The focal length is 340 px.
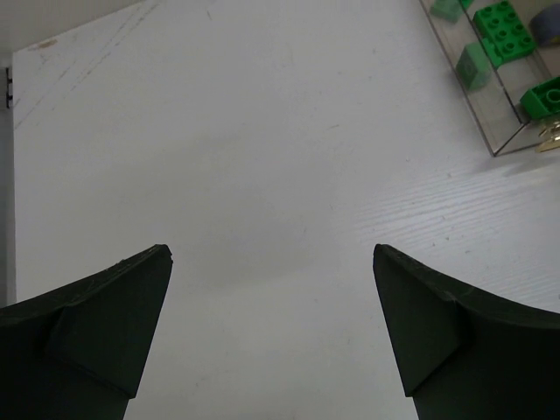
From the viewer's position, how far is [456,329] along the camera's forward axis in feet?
0.26

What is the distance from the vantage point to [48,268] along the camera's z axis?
38.0cm

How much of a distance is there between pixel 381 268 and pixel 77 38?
51.9 cm

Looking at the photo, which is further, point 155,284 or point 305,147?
point 305,147

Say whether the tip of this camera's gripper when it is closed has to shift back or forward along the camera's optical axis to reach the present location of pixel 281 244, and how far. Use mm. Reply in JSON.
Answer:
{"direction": "forward", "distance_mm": 188}

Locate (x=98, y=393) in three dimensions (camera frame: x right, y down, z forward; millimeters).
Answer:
(-51, 50, 94)

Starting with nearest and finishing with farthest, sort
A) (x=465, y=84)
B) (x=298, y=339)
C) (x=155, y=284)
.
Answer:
(x=155, y=284) < (x=298, y=339) < (x=465, y=84)

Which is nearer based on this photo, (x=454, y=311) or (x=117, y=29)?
(x=454, y=311)

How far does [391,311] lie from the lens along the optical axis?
126mm

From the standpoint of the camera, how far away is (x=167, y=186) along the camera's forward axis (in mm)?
377

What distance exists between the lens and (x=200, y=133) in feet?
1.27

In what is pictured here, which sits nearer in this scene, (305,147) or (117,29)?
(305,147)

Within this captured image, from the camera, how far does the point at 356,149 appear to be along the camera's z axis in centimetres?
34.7

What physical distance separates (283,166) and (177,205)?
121 mm

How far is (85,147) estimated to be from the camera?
41.1cm

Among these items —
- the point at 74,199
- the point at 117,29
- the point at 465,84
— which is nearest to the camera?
the point at 465,84

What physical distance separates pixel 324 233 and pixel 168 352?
0.19 meters

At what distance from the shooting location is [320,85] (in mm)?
373

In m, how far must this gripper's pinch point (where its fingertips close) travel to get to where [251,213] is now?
0.20

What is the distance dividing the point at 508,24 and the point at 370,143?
0.18 metres

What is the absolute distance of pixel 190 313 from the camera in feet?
1.10

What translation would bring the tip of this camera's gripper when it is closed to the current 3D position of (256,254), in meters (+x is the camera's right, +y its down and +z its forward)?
(-0.020, 0.023, 0.190)

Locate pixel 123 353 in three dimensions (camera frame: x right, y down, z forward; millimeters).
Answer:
(-51, 44, 108)

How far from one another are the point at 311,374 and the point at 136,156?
0.30m

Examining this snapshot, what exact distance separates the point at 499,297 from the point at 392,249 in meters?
0.05

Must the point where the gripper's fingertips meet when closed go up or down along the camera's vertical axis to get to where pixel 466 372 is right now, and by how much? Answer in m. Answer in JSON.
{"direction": "down", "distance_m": 0.019}

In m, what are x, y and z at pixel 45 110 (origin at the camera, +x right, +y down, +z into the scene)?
(-0.305, -0.135, 0.437)
